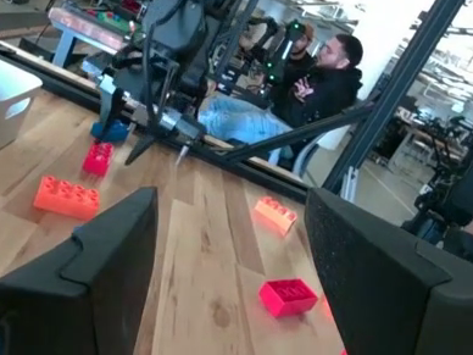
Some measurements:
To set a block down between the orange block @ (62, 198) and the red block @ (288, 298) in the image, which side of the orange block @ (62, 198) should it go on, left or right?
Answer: Right.
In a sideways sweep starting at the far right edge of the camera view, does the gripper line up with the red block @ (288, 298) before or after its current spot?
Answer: Before.
